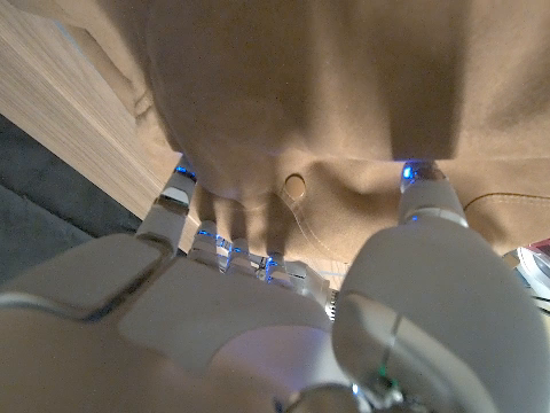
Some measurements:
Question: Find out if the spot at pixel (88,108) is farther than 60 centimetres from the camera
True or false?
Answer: false

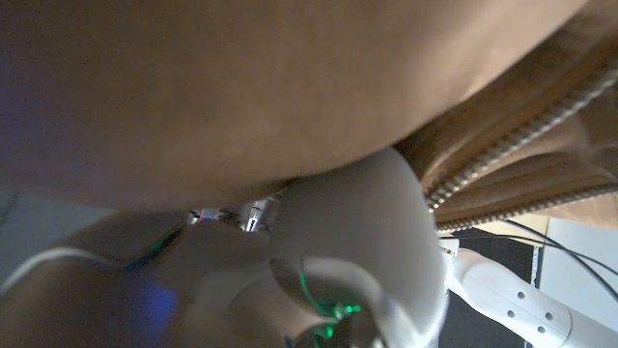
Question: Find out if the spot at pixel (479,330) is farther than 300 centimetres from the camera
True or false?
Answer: false

